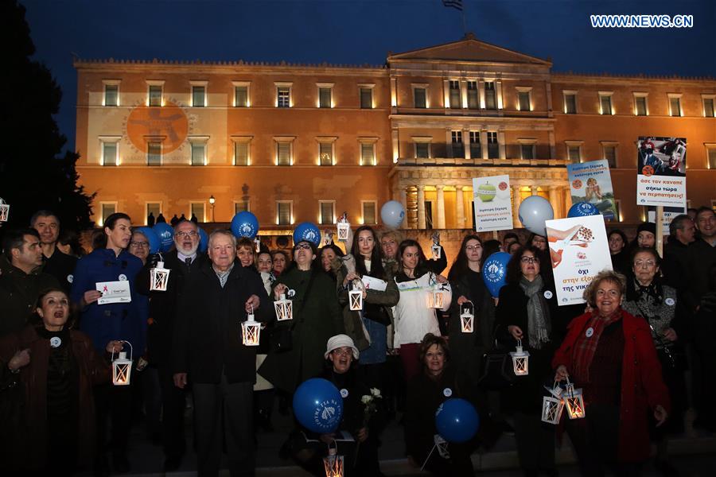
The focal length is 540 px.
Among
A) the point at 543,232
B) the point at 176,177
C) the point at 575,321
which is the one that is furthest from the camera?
the point at 176,177

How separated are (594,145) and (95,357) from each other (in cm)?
3699

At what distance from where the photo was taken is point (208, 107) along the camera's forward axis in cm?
3269

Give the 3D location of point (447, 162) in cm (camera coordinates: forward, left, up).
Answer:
(3172, -522, 443)

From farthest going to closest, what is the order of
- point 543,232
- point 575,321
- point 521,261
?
point 543,232 → point 521,261 → point 575,321

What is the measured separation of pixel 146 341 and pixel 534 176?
3028 centimetres

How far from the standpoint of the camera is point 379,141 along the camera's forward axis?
3384 cm

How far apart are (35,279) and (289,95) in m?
30.5

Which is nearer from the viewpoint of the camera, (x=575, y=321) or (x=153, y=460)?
(x=575, y=321)

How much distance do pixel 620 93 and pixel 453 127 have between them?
12.5 meters

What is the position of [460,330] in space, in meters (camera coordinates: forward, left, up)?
(5.70, -1.07, -0.96)

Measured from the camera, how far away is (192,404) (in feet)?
23.1

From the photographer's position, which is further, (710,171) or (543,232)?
(710,171)

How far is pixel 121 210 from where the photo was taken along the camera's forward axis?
3152cm

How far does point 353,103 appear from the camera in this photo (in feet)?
112

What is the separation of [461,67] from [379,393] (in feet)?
109

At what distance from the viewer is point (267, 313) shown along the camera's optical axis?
14.6ft

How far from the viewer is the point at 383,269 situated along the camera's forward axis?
574 centimetres

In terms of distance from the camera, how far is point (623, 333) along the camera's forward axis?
3.79 m

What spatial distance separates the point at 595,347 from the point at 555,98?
35340 mm

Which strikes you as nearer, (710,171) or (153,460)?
(153,460)

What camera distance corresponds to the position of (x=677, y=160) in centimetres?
744

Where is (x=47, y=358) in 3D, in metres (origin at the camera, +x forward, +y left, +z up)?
(3.89, 2.22, -0.86)
